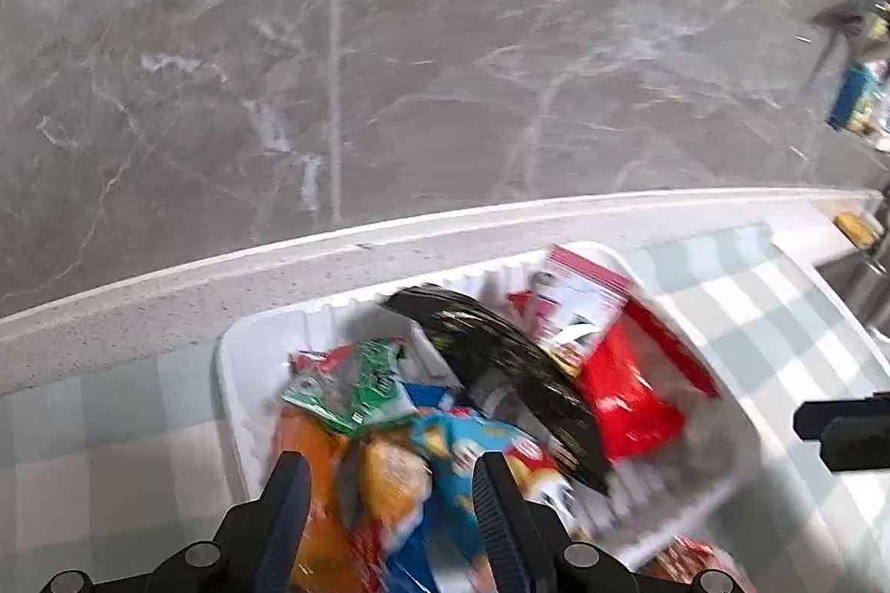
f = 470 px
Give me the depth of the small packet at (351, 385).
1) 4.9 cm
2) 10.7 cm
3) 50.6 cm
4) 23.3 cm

4)

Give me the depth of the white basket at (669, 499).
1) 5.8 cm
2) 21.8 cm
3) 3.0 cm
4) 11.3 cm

2)

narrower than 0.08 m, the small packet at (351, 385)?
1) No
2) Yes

2)

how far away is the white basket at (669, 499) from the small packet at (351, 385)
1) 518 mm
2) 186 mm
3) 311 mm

2)

